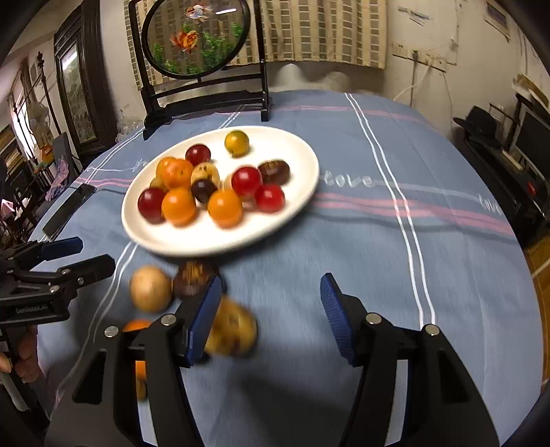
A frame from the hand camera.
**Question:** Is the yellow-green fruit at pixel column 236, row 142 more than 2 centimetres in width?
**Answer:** Yes.

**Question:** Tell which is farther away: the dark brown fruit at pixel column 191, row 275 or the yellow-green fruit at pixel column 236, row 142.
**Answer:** The yellow-green fruit.

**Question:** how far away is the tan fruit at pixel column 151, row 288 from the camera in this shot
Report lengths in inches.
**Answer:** 5.9 inches.

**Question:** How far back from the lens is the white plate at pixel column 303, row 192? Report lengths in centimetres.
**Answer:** 21.3 centimetres.

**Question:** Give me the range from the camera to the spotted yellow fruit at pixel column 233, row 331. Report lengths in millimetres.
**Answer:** 121 millimetres.

